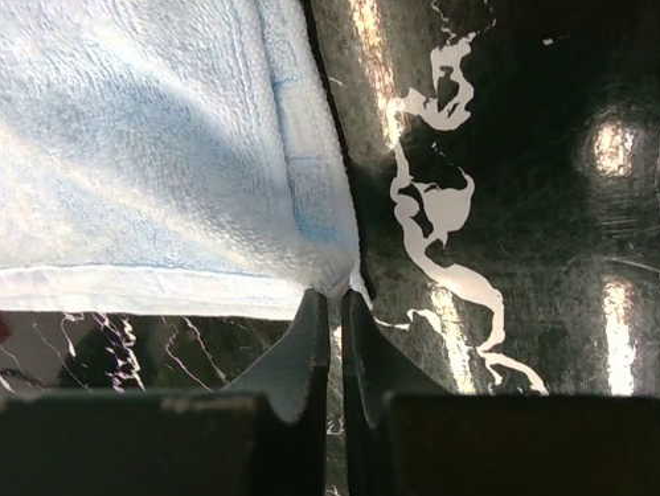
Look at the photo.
What is the depth value of the spot at pixel column 86, row 241, in cm?

20 centimetres

How far is the spot at pixel column 209, row 197 from the spot at pixel column 650, row 300, in cm?

12 centimetres

in the picture how much farther away the spot at pixel column 210, row 221 is than the spot at pixel column 419, row 374
In cm, please.

7 centimetres

The spot at pixel column 286, row 442 vs the spot at pixel column 557, row 283: is the first one nearer the camera? Yes or no?

Yes

Give me the range from the camera to the spot at pixel column 650, row 300. In cm, please.

13 centimetres

Measure how far the spot at pixel column 419, row 374 and the spot at pixel column 210, row 221 are from each other. In cm, please.

9 centimetres

Work out how far the spot at pixel column 86, row 241 is from the spot at pixel column 557, row 283. In cm, please.

16 centimetres

Given 20 centimetres, is the spot at pixel column 209, row 197 nearer the camera than that? Yes or no?

Yes

